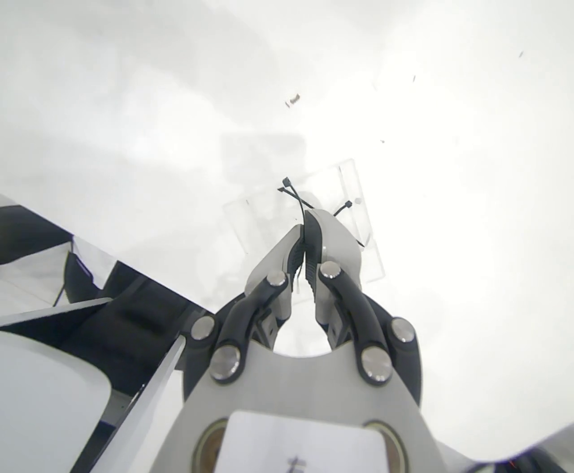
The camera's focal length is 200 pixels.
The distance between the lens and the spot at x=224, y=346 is 2.4 inches.
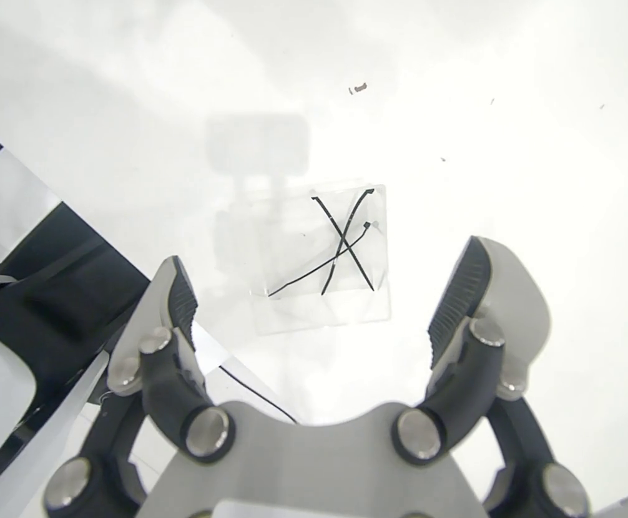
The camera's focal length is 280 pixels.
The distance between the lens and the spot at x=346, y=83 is 6.7 inches.
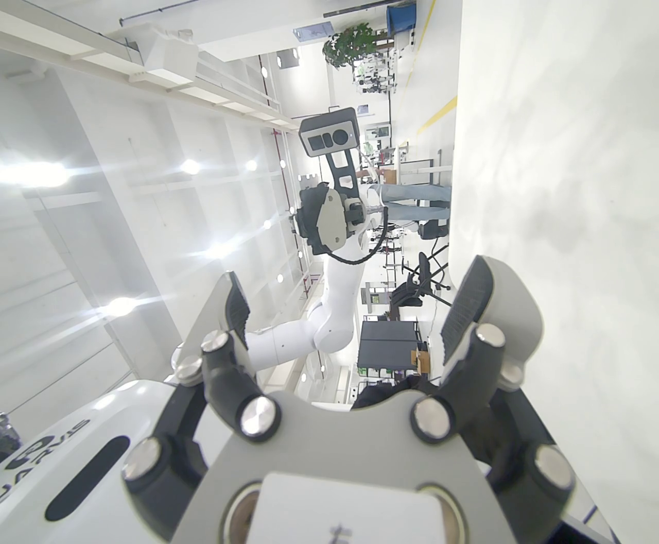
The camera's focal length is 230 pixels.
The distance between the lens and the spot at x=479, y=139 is 13.8 inches.
